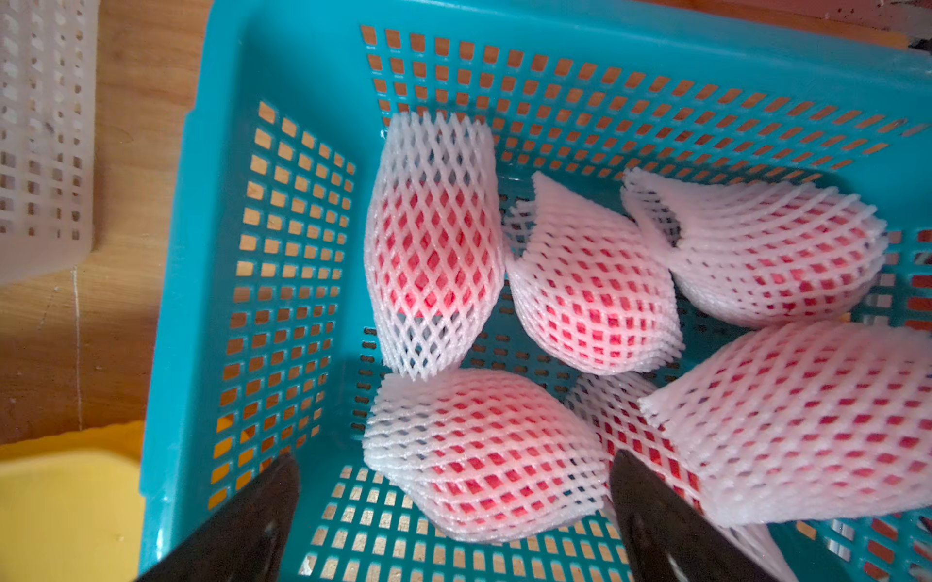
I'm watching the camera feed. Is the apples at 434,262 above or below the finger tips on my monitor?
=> above
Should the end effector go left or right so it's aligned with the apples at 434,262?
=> left
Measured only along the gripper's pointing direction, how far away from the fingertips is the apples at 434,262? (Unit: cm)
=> 7.9 cm
